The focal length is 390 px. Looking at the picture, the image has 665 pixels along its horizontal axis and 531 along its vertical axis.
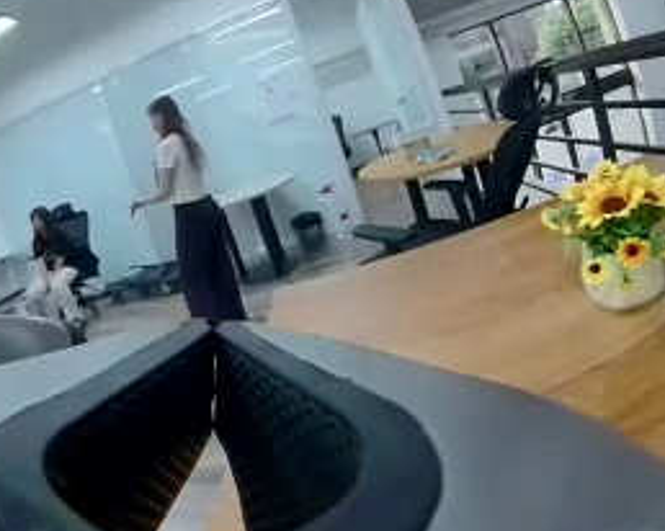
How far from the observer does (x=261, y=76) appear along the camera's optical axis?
3265mm

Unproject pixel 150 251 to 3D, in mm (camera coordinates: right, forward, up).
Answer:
(-1885, 3884, 71)

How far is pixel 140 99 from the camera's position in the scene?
331.8cm

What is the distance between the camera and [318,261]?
3.388m

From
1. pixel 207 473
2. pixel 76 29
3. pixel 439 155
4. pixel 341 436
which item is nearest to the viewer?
pixel 341 436

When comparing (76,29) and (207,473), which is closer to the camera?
(207,473)

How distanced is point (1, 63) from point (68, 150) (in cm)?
154.0

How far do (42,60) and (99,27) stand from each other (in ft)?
2.855

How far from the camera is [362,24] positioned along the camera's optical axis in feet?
12.403

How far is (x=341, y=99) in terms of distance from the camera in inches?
172.28

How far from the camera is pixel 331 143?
347.1 cm

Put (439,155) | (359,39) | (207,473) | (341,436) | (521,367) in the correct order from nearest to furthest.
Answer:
1. (341,436)
2. (521,367)
3. (207,473)
4. (439,155)
5. (359,39)

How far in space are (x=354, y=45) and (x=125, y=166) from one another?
292.8 cm

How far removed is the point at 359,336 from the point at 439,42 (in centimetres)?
602.4

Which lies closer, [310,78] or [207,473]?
[207,473]

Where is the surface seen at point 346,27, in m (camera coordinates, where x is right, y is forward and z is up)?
(0.293, 3.935, 2.635)

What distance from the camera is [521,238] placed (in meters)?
0.816

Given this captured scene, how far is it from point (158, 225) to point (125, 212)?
1.381 feet

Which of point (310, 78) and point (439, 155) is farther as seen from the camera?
point (310, 78)

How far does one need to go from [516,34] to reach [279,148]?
492.9 centimetres

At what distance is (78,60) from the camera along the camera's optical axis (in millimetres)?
3127

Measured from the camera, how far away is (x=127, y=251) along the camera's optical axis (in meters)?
3.884

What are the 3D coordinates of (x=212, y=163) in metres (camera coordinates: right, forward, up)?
(-1.131, 3.543, 0.946)
